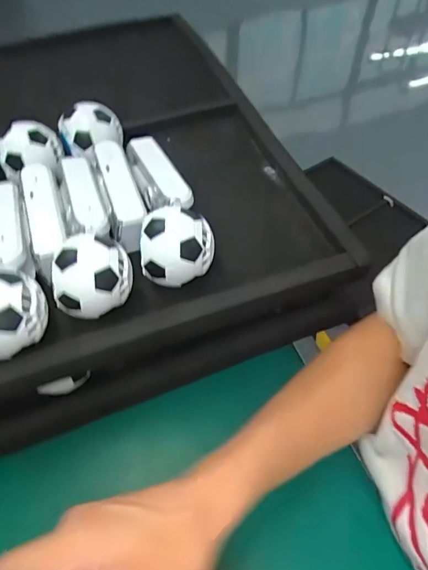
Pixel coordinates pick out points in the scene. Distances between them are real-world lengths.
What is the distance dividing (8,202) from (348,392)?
12.84 inches

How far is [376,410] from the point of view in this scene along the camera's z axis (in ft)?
1.145

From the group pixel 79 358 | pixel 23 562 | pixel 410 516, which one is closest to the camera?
pixel 23 562

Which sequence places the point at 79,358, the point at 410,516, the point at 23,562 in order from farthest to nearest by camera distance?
the point at 79,358, the point at 410,516, the point at 23,562

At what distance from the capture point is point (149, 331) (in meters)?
0.335

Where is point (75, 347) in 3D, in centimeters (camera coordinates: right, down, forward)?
(-10.2, 4.6, 32.7)

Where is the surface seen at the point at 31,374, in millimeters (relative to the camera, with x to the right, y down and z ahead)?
(-133, 65, 323)

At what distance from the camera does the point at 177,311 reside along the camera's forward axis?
34.4cm

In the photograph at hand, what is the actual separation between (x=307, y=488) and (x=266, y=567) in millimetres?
68

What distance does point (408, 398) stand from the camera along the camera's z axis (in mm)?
297

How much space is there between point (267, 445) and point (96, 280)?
16.5 cm

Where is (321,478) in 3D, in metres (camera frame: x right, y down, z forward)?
(0.091, 0.165, 0.377)

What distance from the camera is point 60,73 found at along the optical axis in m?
0.591

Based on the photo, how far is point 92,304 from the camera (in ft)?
1.063

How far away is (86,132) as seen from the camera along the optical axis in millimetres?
430

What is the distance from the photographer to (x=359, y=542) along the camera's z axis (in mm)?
358

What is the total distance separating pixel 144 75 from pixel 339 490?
1.598ft

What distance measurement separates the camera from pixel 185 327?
350mm

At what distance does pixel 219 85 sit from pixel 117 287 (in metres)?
0.336

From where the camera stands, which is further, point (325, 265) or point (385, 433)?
point (325, 265)

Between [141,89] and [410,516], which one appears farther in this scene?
[141,89]

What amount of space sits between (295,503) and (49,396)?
22.7 centimetres
